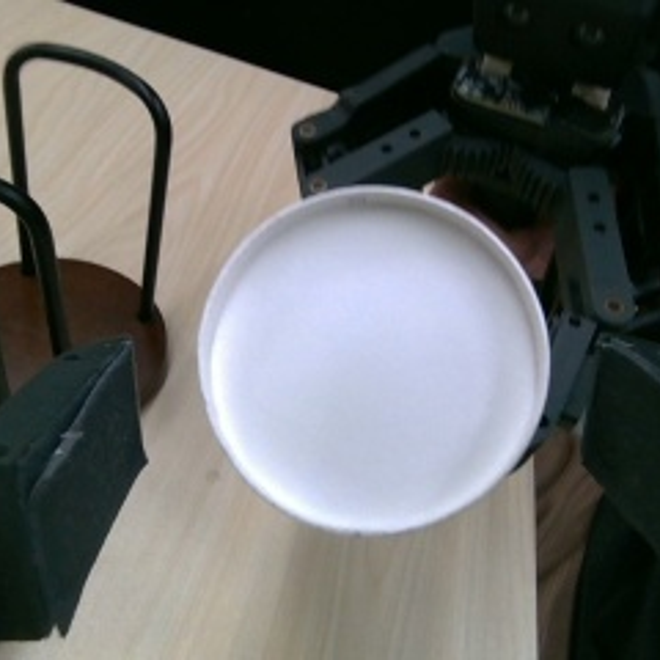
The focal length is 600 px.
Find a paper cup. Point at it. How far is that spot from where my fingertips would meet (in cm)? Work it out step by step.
Where the fingertips would meet: pixel (359, 364), depth ≈ 11.2 cm
Paper cup: pixel (375, 336), depth ≈ 9.0 cm
Ahead = object depth - fingertip depth = 9.0 - 11.2 = -2.2 cm
Right of the fingertips ≈ 0.0 cm
Down from the fingertips ≈ -0.5 cm
Distance = sqrt(ahead^2 + right^2 + down^2) = sqrt((-2.2)^2 + 0.0^2 + (-0.5)^2) = 2.3 cm
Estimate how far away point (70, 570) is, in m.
0.070
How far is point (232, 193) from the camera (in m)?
0.398
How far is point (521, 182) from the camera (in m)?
0.171
